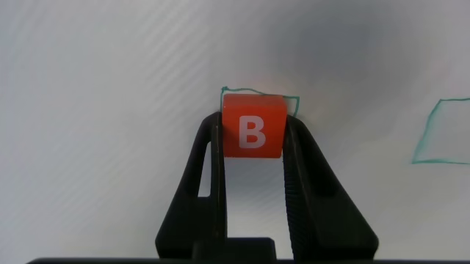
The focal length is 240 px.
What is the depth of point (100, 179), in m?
0.151
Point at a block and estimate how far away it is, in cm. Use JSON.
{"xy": [253, 112], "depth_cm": 11.1}
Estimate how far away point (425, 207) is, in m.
0.152
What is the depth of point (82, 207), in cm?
16.3
